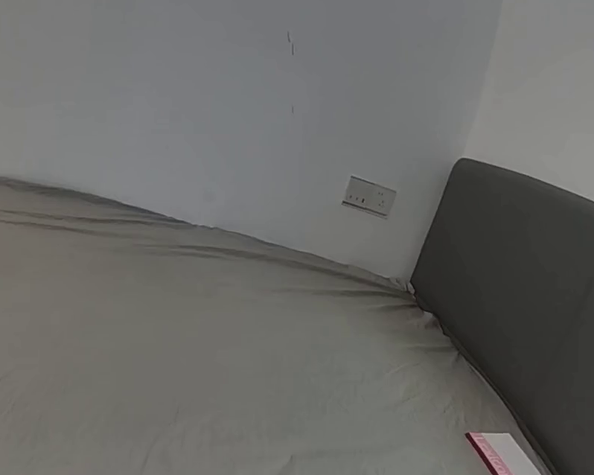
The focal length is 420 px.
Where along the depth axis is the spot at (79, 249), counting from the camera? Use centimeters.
90 cm, roughly.
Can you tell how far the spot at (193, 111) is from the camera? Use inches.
The camera is 51 in from the spot at (193, 111).
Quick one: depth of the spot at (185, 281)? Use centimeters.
Roughly 92 cm.
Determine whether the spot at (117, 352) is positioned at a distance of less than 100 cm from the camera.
yep
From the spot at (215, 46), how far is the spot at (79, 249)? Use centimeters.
Looks like 76 cm.
